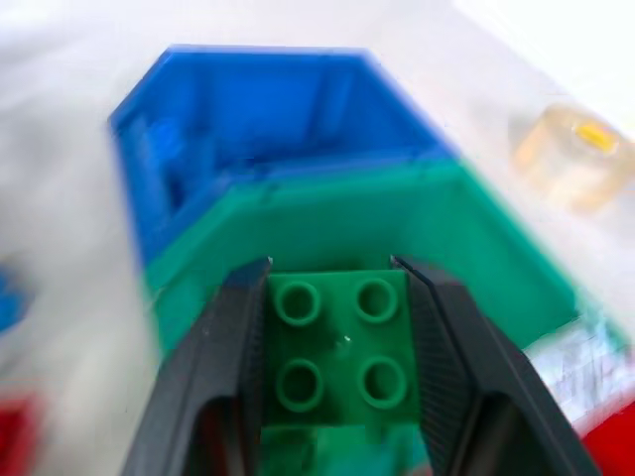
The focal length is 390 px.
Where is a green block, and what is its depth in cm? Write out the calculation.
Position in the image: (340, 369)
Opposite edges: (341, 272), (341, 425)
Apparent span = 425 - 272 = 153 px
Physical span ≈ 3.2 cm
Distance = focal length × physical span / apparent span = 390 × 3.2 / 153 = 8.2 cm
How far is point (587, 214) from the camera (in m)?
0.375
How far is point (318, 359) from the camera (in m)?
0.082
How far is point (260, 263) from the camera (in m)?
0.093
